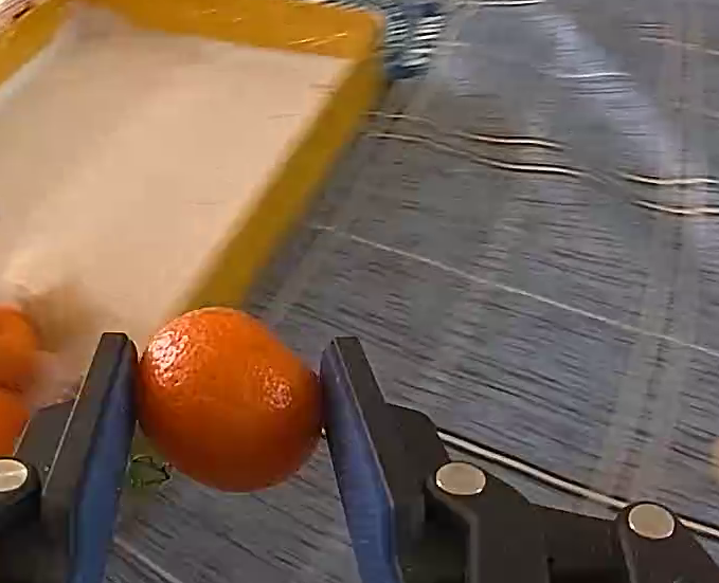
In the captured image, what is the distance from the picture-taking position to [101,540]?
8.1cm

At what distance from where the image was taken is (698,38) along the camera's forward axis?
0.367 m

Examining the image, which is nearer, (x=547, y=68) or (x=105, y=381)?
(x=105, y=381)

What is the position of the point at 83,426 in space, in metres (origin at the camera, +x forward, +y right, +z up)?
(0.090, -0.040, -0.021)

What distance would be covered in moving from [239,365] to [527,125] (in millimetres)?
256

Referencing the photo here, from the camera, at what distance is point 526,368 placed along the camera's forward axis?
0.787ft

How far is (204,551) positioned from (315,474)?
4.6 centimetres

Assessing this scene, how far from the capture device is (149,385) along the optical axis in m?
0.111

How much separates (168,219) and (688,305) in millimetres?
238

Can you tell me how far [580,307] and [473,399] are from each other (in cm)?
6.0

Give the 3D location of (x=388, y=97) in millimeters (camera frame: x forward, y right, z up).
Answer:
(354, 18, 107)

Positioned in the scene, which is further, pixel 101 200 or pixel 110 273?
pixel 101 200

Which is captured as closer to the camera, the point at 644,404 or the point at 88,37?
the point at 644,404

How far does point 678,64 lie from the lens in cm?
34.9

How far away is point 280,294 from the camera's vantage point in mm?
271

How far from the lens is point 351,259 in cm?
28.1

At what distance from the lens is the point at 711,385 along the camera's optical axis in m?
0.224

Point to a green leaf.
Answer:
(150, 473)
